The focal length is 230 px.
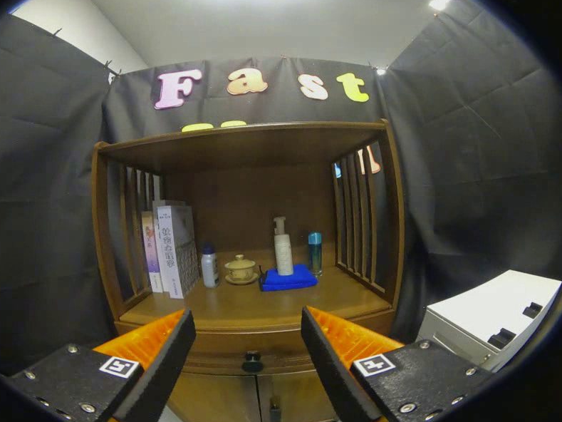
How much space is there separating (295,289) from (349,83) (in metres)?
1.46

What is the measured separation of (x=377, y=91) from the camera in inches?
51.06

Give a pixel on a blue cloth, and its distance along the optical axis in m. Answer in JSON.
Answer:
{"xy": [288, 279], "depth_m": 0.558}

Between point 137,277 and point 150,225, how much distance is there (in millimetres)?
148

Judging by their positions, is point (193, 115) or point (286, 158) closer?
point (286, 158)

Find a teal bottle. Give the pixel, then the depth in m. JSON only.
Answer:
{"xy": [315, 252], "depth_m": 0.619}

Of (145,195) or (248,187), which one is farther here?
(248,187)

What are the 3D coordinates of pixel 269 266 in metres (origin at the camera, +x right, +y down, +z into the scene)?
(-0.032, 0.194, 0.697)

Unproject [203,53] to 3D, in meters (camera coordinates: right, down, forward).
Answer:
(-0.827, -2.161, 2.053)

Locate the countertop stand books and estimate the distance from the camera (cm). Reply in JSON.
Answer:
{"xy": [172, 249], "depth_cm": 46.4}

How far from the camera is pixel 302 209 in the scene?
713 mm

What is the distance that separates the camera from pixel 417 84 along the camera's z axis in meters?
1.01

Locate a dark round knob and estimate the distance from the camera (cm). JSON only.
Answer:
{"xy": [251, 361], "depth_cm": 33.1}

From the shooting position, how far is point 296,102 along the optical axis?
47.20 inches

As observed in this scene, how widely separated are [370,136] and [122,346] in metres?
0.50

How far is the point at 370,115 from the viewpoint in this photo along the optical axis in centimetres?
126.4

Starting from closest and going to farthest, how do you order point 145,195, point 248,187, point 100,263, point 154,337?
point 154,337 → point 100,263 → point 145,195 → point 248,187

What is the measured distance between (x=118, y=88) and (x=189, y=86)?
507 millimetres

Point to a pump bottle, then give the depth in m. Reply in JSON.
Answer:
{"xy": [283, 248], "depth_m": 0.619}

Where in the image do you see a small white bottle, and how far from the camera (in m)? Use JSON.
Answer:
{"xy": [209, 266], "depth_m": 0.550}

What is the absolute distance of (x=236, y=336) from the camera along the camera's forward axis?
1.117 feet

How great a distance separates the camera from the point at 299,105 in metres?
1.20

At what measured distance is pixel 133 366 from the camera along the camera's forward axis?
5.6cm
